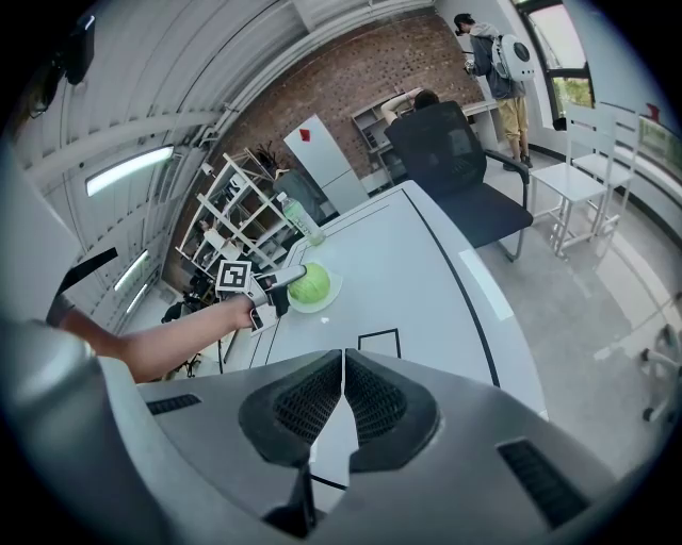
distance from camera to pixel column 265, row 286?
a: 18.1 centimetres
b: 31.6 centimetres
b
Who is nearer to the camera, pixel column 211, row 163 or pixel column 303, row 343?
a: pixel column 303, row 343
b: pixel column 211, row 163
a
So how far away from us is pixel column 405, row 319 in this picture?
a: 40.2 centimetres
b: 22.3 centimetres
b
